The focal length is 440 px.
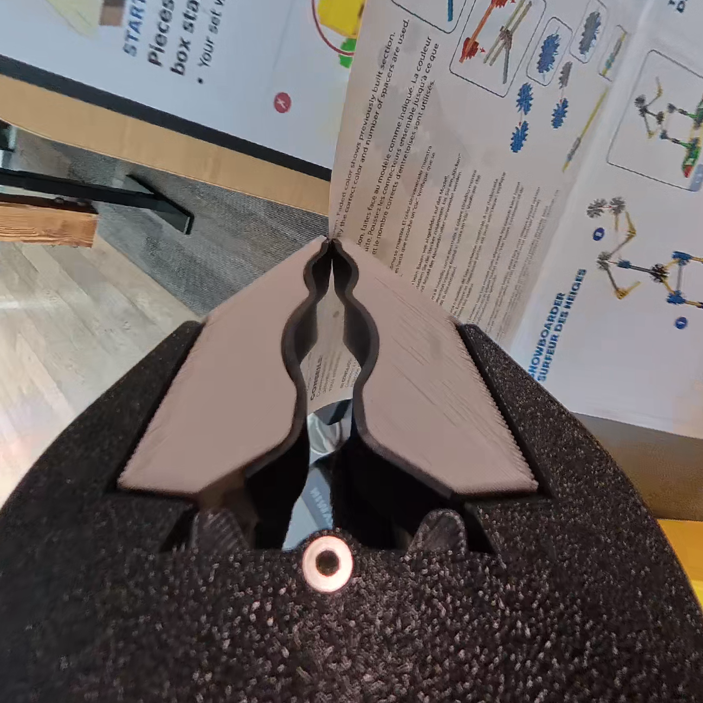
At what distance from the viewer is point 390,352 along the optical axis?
0.297ft

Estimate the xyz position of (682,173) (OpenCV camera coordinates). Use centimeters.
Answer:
(18.2, -10.0, 23.5)

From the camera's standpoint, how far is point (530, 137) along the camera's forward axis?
17.9 cm

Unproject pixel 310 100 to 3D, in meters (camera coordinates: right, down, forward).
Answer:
(-0.015, -0.091, 0.145)

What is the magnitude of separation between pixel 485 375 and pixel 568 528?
2.9 cm

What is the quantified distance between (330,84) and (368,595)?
0.506 feet

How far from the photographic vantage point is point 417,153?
0.150 metres

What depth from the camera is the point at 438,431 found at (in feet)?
0.251

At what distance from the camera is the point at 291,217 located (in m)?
1.390

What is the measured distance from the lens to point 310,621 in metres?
0.052

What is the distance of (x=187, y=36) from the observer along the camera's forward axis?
0.117m

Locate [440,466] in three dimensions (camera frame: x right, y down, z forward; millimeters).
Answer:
(14, 17, 71)

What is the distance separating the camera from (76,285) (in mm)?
2309

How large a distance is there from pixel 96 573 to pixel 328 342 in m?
0.111

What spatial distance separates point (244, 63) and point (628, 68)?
0.186m

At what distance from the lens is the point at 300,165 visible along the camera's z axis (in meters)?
0.156
